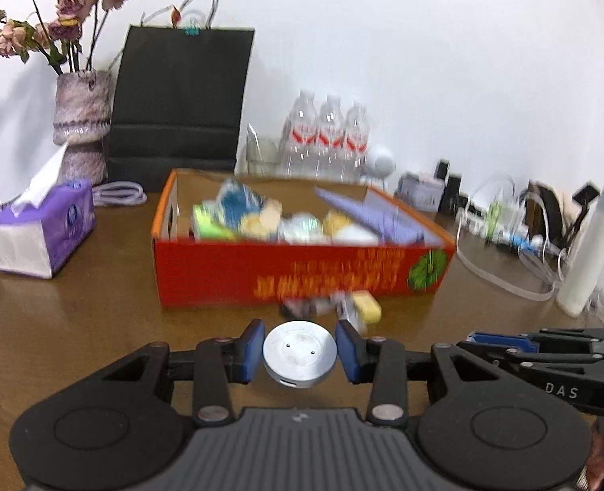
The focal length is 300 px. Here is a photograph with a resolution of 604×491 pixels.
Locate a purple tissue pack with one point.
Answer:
(43, 233)

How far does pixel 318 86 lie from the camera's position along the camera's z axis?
621 mm

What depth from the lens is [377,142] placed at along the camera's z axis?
72.0 cm

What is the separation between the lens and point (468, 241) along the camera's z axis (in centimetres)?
58.7

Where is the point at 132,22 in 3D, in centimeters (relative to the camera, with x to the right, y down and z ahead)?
(-36.8, -48.8, 43.4)

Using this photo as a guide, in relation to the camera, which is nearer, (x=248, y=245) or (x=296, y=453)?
(x=296, y=453)

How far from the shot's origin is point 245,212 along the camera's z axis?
28.4cm

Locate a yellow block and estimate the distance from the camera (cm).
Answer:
(366, 307), 28.8 cm

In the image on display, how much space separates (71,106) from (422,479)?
654 mm

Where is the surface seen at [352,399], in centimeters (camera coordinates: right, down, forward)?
(3.8, 11.3, 19.8)

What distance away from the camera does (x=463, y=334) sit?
0.940ft

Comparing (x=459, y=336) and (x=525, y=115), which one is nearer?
(x=459, y=336)

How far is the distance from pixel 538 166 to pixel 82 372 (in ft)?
4.555

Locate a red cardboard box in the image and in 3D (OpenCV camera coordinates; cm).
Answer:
(263,273), at (-3.4, 2.4, 25.7)

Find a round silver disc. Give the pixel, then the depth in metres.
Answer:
[299, 352], 0.132 metres

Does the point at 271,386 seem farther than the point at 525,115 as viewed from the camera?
No

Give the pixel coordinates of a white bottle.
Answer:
(590, 249)

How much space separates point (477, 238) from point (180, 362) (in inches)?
27.92

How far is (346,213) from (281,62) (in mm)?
429

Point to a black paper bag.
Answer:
[179, 109]

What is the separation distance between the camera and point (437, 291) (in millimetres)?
364

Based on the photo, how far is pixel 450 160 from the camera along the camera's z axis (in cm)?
79.3

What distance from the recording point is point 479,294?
1.237 ft
